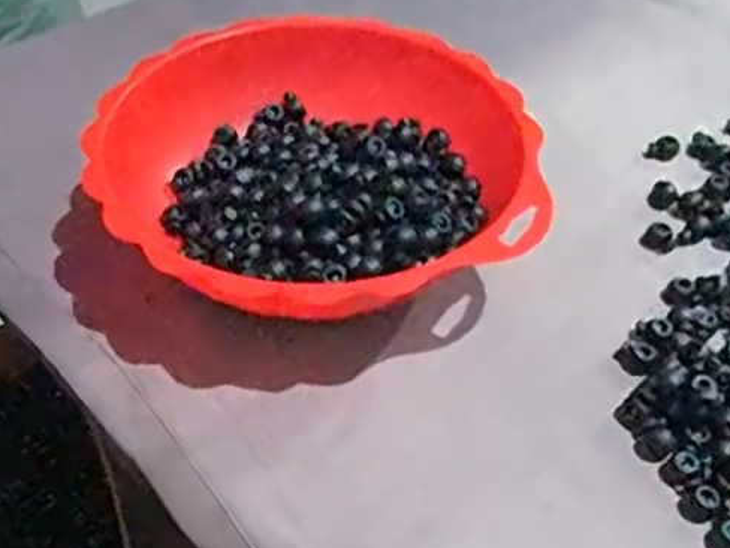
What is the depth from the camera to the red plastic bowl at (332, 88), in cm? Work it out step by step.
Edges: (80, 184), (548, 184)
True size parallel to the image plane ≈ 26.8 cm
Apparent size = 548 - 80 = 468 px
Focal length ≈ 890 px
Depth = focal length * true size / apparent size = 890 * 26.8 / 468 = 51.0 cm
